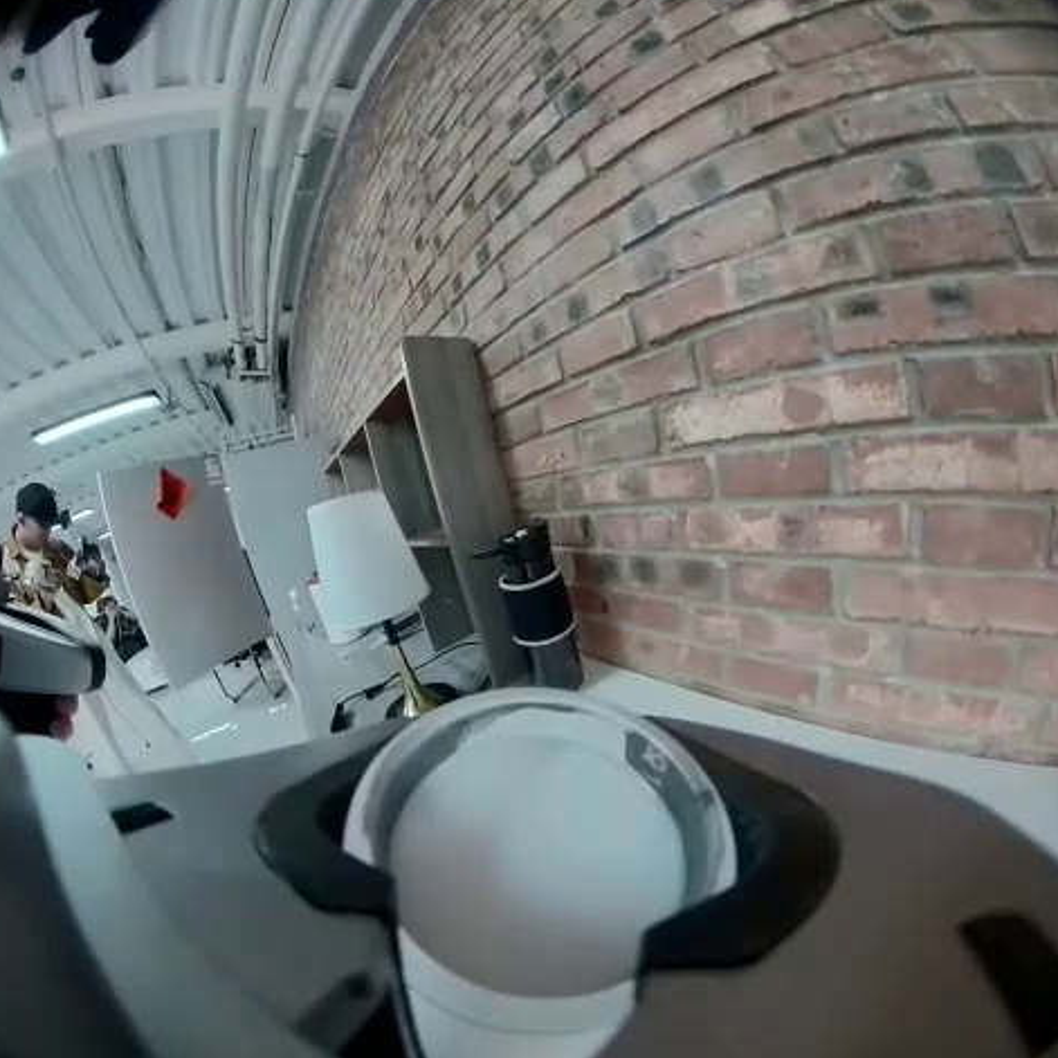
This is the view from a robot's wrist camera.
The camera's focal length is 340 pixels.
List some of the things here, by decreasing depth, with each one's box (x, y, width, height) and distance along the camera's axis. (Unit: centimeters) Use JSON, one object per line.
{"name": "white partition board", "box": [222, 438, 171, 299], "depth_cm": 126.6}
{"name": "gray wooden shelf", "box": [326, 337, 197, 348], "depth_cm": 48.3}
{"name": "black bottle", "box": [474, 521, 110, 169], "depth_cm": 44.6}
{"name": "white table lamp", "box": [308, 490, 130, 227], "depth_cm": 42.7}

